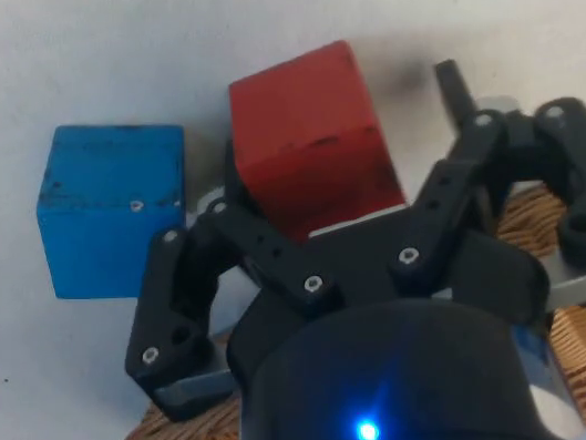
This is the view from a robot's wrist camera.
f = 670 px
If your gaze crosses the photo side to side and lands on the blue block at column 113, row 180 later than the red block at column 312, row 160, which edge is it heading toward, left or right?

left

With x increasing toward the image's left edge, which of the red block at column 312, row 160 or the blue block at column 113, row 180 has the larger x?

the blue block

